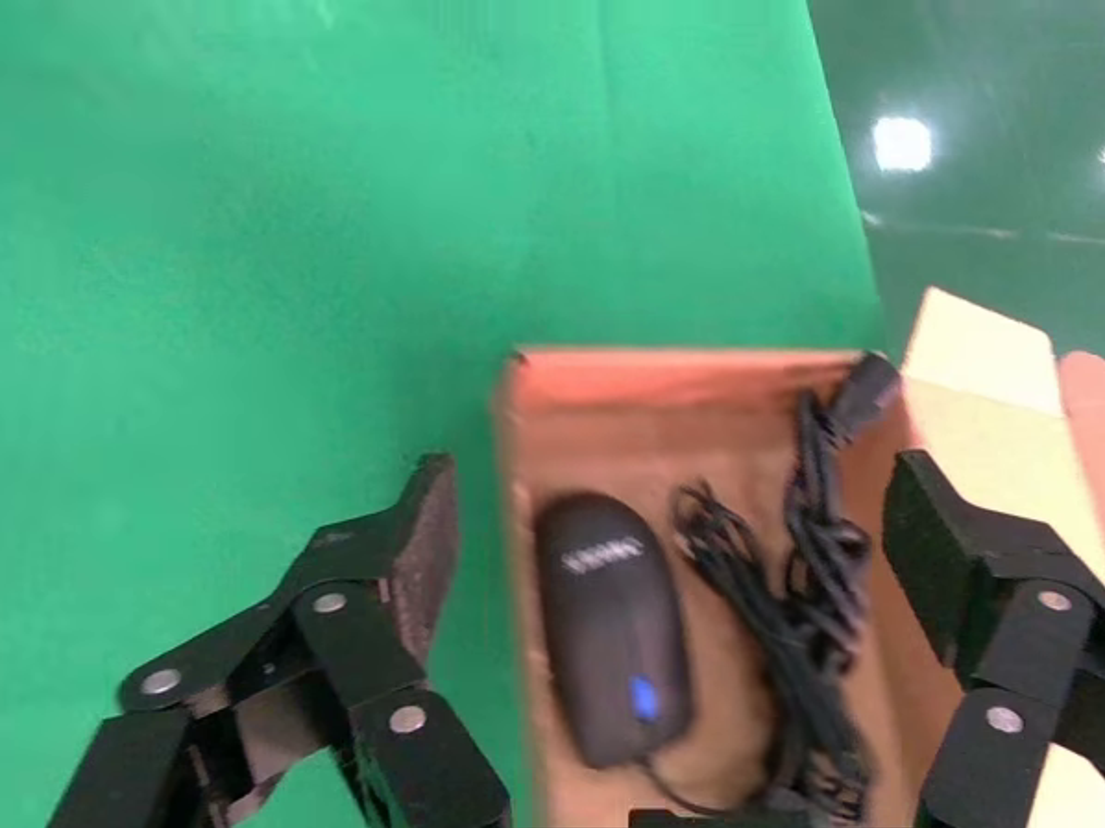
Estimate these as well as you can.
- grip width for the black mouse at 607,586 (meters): 0.051
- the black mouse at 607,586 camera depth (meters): 0.292
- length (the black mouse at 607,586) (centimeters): 10.0
